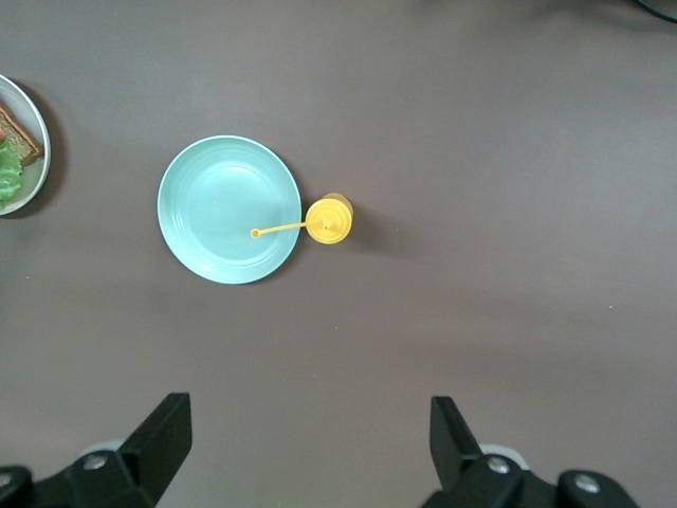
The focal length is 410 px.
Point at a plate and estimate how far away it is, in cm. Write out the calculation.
Pixel: (226, 185)
Edges: (229, 135), (229, 283)
Span in pixels = 283 - 135 = 148 px
True span ≈ 19.8 cm
Distance = focal length × true span / span in pixels = 410 × 19.8 / 148 = 54.9 cm
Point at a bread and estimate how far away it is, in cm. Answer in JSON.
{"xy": [26, 148], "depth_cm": 55.9}
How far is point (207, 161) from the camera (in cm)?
55.4
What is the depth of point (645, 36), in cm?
49.9
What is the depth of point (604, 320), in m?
0.56
